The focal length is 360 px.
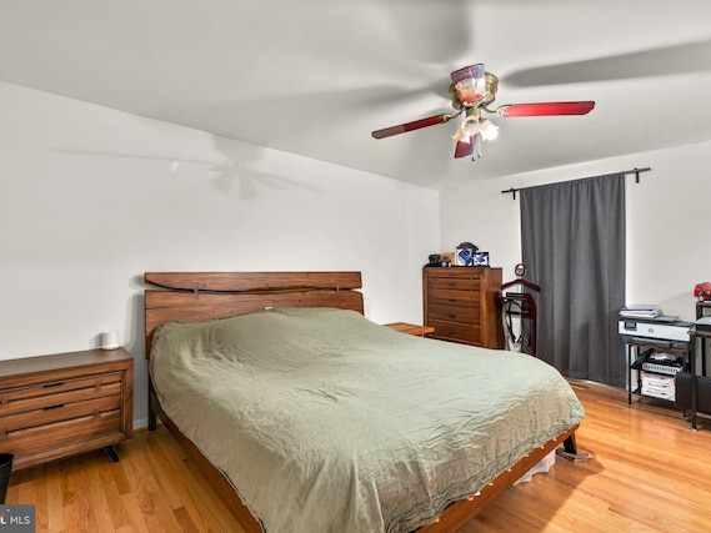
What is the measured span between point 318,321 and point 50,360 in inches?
74.1

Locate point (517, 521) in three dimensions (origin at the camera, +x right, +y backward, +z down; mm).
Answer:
(829, -1877, 1303)

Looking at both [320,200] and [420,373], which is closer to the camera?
[420,373]

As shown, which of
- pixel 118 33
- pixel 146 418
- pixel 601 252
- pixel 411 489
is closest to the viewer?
pixel 411 489

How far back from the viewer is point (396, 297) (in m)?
4.93

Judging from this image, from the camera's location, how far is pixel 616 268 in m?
3.92

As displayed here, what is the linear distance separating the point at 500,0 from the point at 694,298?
11.6ft

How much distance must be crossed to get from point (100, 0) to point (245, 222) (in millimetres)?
2013

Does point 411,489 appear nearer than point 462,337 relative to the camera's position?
Yes

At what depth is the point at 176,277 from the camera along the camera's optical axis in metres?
2.98

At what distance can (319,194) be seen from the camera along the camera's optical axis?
4106 mm

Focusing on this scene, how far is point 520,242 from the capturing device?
15.6 ft

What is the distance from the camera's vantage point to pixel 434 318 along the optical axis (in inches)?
203

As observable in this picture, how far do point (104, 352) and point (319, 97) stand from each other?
2.37 meters

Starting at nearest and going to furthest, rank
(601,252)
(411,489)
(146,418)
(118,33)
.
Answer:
(411,489) → (118,33) → (146,418) → (601,252)

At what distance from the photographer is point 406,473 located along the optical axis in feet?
4.33

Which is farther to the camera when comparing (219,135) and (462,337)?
(462,337)

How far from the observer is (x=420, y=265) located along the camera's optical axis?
17.3ft

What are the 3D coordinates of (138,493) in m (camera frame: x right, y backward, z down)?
(-1.23, -2.03, 1.29)

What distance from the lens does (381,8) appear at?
66.3 inches

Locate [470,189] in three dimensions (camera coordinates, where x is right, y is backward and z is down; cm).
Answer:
(163, -520, -110)

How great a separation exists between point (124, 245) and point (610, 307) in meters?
4.71

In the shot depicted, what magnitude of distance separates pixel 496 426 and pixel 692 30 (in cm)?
219
